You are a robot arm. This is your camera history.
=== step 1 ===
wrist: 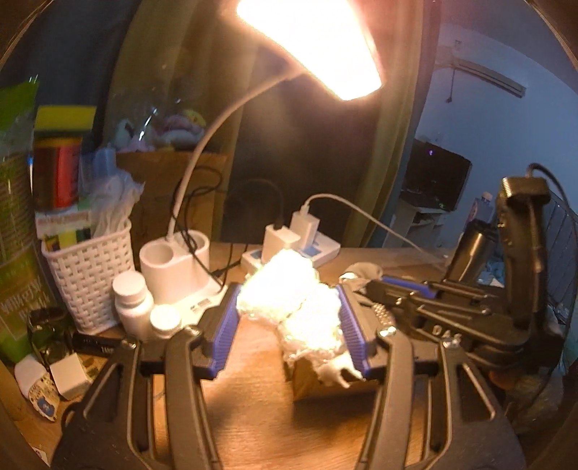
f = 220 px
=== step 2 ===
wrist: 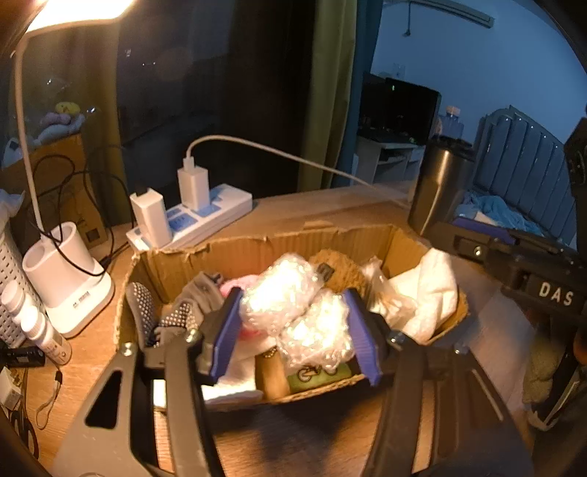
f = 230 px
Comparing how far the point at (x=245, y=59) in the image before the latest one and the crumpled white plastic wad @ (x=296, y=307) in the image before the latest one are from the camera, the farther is the point at (x=245, y=59) in the image before the latest one.
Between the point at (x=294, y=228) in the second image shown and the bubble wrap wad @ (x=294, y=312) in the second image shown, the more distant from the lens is the point at (x=294, y=228) in the second image shown.
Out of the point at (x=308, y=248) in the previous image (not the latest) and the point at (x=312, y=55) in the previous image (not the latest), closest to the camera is the point at (x=312, y=55) in the previous image (not the latest).
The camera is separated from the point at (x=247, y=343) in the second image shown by 163 millimetres.
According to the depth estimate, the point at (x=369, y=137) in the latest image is 1015 millimetres from the camera.
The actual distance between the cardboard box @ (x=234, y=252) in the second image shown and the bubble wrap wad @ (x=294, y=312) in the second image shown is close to 94 millimetres.
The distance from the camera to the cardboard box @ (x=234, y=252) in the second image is 187 millimetres.
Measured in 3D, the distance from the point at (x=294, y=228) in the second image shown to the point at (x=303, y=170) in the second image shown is 597 millimetres.
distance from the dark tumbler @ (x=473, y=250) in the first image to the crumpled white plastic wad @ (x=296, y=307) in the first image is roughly 429 millimetres
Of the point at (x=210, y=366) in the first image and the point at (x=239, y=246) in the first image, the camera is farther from the point at (x=239, y=246) in the first image.
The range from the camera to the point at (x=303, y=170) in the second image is 869 millimetres.
